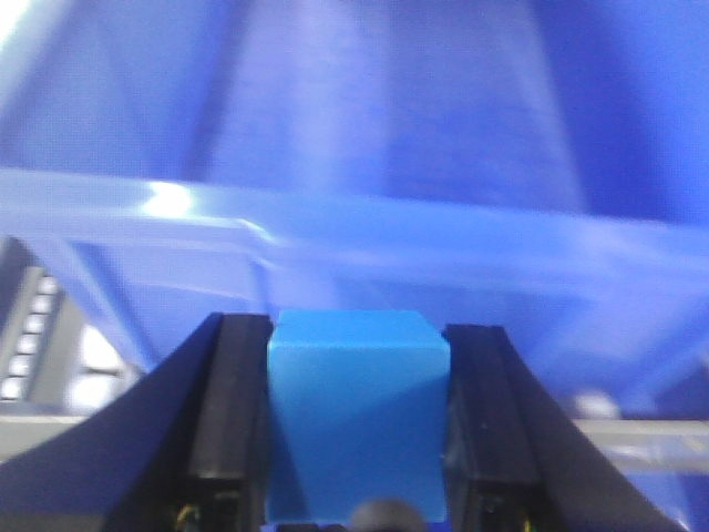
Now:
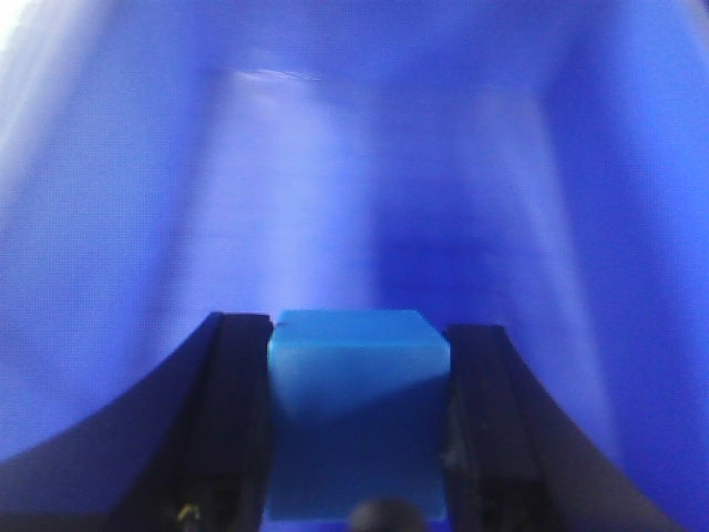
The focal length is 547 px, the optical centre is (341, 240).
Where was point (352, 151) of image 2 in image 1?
[378, 33]
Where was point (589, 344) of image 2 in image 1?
[576, 170]
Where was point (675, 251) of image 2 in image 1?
[641, 53]
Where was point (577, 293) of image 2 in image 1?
[567, 136]
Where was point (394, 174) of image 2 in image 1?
[414, 51]
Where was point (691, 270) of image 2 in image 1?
[652, 60]
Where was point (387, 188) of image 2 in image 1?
[407, 60]
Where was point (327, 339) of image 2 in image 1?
moved
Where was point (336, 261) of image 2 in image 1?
[363, 106]
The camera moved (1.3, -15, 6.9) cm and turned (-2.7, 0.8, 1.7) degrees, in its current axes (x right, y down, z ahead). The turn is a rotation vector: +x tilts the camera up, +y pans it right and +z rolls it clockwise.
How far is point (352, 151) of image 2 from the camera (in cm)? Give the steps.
Match in image 1: (378, 33)
Lens distortion: small
Corrected for the turn = (378, 33) rotated by (2.7, -0.8, -1.7) degrees = (364, 2)
Parallax in y = 2 − 151 = -149 px
Pixels from centre = 2 − 240 = -238 px
Depth = (focal length × move down − pixels from centre × move ahead) / parallax = (547 × (-15) − (-238) × 6.9) / (-149) = (-8205 − (-1642.2)) / (-149) = -6562.8 / (-149) = 44.0 cm
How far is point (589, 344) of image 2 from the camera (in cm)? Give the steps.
Match in image 1: (576, 170)
Lens distortion: small
Corrected for the turn = (576, 170) rotated by (2.7, -0.8, -1.7) degrees = (566, 137)
Parallax in y = 137 − 344 = -207 px
Pixels from centre = 137 − 240 = -103 px
Depth = (focal length × move down − pixels from centre × move ahead) / parallax = (547 × (-15) − (-103) × 6.9) / (-207) = (-8205 − (-710.7)) / (-207) = -7494.3 / (-207) = 36.2 cm
